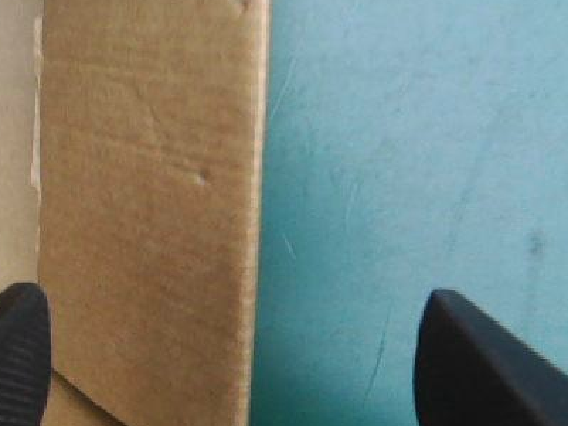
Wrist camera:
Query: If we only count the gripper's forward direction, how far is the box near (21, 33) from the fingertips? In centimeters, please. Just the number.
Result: 17.8
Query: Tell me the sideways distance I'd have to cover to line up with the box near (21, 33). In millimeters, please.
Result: left by 84
